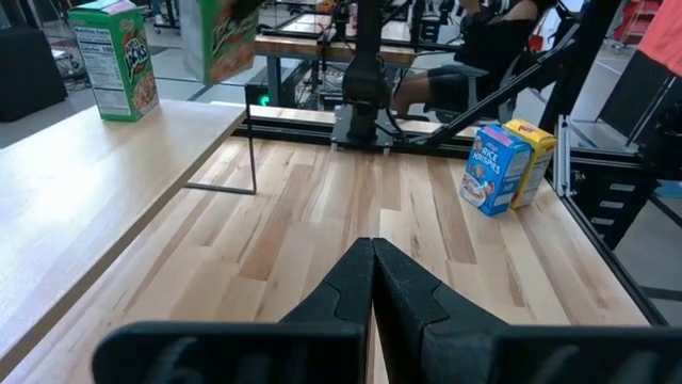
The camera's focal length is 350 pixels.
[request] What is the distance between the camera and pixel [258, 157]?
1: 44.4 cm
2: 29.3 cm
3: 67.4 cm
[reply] 3
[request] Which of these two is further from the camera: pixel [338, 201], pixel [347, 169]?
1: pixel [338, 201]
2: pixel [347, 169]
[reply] 2
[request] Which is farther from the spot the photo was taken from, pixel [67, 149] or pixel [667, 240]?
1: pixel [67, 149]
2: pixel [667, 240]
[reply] 2
